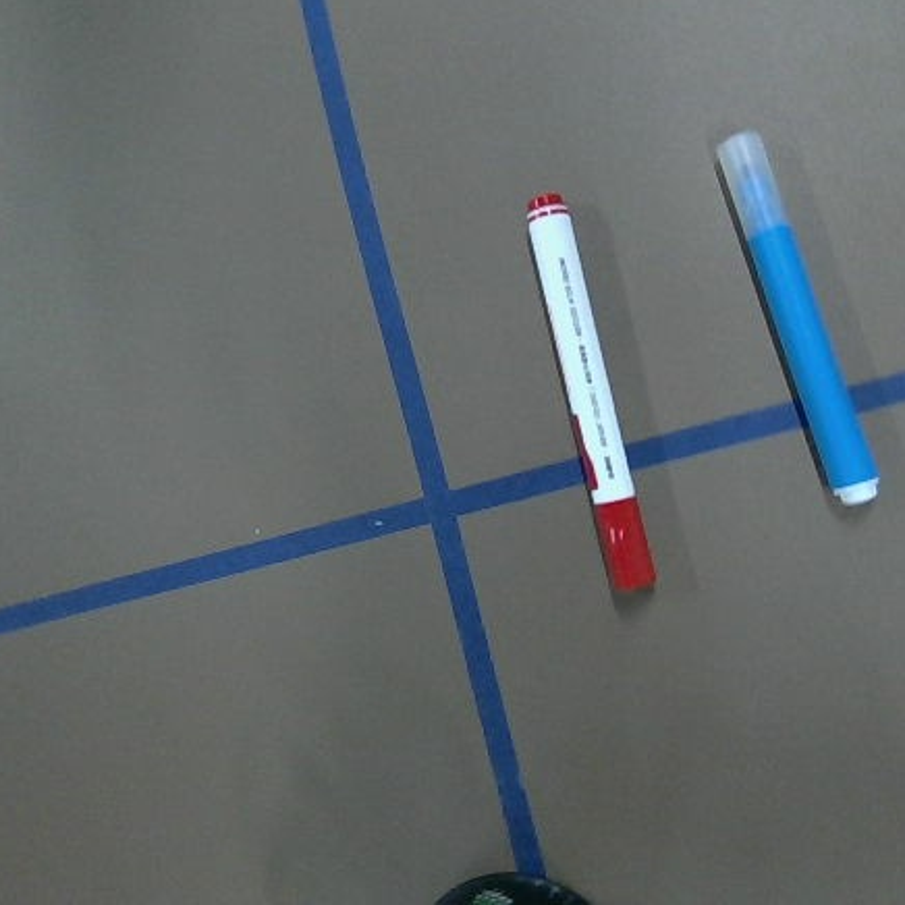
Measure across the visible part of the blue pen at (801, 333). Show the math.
Physical size: about 13.3 cm
Edge pixels: (733, 137), (861, 503)
Size in pixels = sqrt((861 - 733)^2 + (503 - 137)^2) = 388 px
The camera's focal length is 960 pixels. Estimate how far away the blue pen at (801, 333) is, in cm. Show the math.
Distance = focal length * physical size / size in pixels = 960 * 13.3 / 388 = 32.9 cm
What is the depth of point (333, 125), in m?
0.377
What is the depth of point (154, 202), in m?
0.392
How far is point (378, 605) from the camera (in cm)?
36.2
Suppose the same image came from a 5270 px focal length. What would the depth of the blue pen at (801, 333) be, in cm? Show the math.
Distance = focal length * physical size / size in pixels = 5270 * 13.3 / 388 = 180.6 cm
